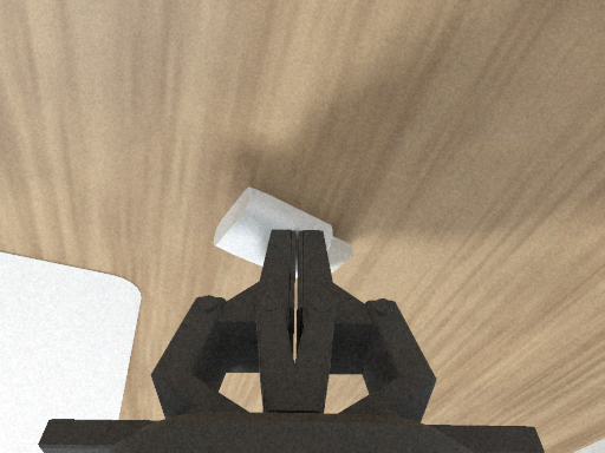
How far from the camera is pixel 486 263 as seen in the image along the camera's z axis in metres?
0.170

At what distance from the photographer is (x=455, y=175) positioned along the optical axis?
0.455 feet

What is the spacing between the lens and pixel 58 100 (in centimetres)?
12.1

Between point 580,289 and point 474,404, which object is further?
point 474,404

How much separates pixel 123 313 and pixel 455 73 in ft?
0.518

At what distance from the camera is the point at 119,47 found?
111 mm

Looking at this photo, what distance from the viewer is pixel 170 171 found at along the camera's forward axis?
0.455 ft

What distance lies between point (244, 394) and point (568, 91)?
0.700 feet

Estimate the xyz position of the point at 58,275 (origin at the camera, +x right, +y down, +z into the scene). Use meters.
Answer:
(-0.093, 0.019, 0.175)

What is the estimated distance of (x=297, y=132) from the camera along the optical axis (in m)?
0.128

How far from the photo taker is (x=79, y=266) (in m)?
0.172

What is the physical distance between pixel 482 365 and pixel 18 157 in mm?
216

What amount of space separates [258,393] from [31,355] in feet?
0.378

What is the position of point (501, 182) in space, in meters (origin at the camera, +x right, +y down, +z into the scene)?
(0.061, -0.014, 0.141)

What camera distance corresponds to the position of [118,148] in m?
0.132

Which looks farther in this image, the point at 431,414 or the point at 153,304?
the point at 431,414

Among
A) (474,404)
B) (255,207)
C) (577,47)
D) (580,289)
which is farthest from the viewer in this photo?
(474,404)

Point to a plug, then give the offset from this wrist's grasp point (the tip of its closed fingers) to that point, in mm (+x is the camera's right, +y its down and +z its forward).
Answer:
(268,215), offset (-8, -13, -9)
